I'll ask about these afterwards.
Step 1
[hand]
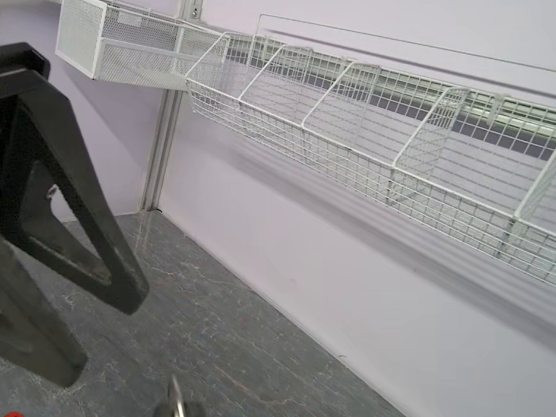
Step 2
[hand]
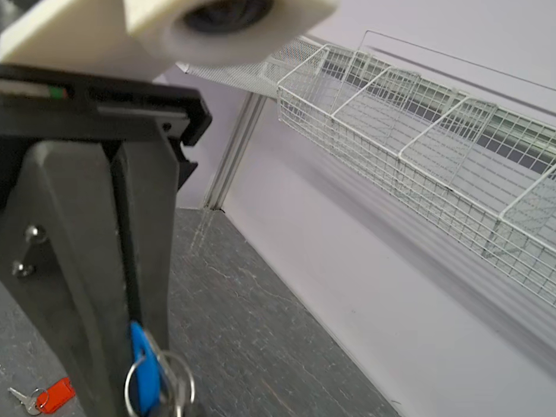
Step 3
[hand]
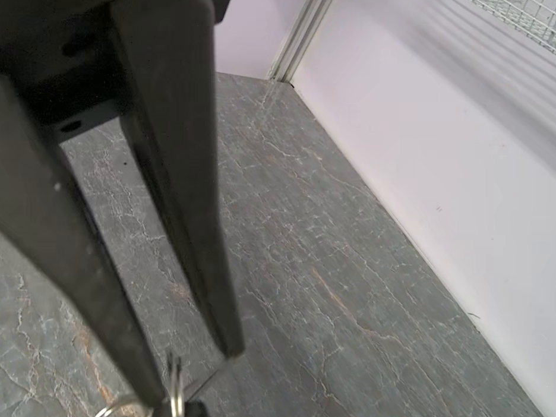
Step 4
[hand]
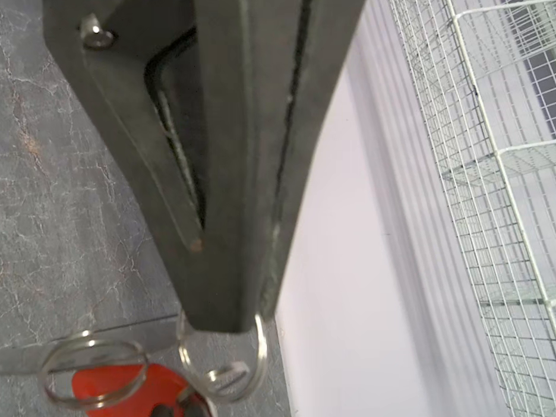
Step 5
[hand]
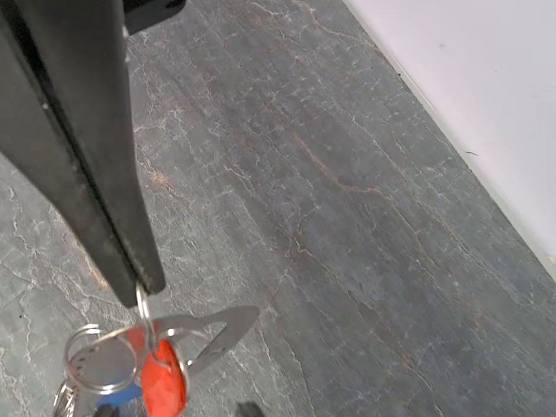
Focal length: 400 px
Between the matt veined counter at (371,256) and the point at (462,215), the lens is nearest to the matt veined counter at (371,256).
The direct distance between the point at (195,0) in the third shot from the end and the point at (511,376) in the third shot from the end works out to 55.4cm.
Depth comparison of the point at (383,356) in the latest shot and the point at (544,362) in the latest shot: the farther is the point at (544,362) in the latest shot.
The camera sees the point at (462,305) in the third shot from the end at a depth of 57.8cm.
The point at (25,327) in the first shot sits 10.2cm from the camera.
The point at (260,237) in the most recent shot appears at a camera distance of 39.6cm.
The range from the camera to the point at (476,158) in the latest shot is 55.3cm.
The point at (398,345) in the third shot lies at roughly 46.4cm from the camera.
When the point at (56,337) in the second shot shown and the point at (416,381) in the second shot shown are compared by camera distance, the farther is the point at (416,381) in the second shot shown.
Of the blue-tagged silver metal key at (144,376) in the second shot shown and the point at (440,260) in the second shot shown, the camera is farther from the point at (440,260) in the second shot shown.
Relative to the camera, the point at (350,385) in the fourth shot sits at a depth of 57.6cm.
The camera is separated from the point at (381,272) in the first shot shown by 65.2cm.
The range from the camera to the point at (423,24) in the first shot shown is 57.2cm.
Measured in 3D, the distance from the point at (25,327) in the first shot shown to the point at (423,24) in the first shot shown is 58.9cm.
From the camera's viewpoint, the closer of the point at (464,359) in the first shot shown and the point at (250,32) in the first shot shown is the point at (464,359) in the first shot shown.
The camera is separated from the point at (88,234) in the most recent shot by 9.0cm.
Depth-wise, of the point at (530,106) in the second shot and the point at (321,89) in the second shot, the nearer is the point at (530,106) in the second shot.
